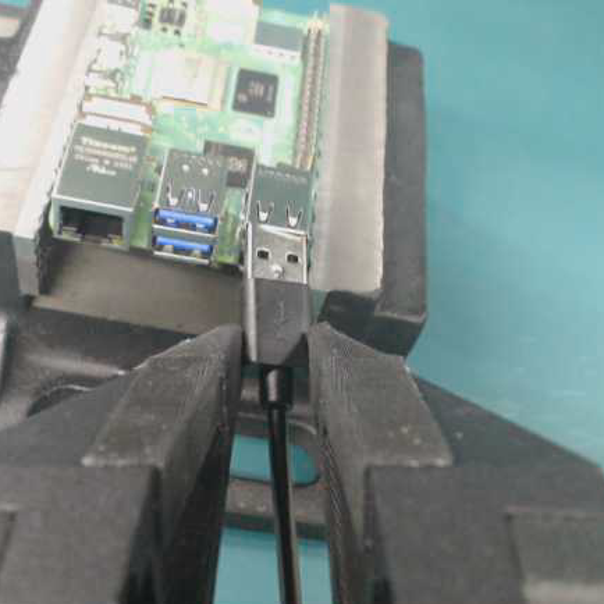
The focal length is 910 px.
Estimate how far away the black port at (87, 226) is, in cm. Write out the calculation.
Physical span ≈ 1.3 cm
Endpoints: (62, 222), (122, 232)
Apparent span = √((122 - 62)² + (232 - 222)²) = 61 px
Distance = focal length × physical span / apparent span = 910 × 1.3 / 61 = 19.4 cm
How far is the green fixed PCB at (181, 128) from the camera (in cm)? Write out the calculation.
Physical span ≈ 6.0 cm
Endpoints: (78, 119), (318, 141)
Apparent span = √((318 - 78)² + (141 - 119)²) = 241 px
Distance = focal length × physical span / apparent span = 910 × 6.0 / 241 = 22.7 cm
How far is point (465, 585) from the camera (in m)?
0.071
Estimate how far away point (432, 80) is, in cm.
35.9
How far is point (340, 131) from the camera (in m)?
0.240
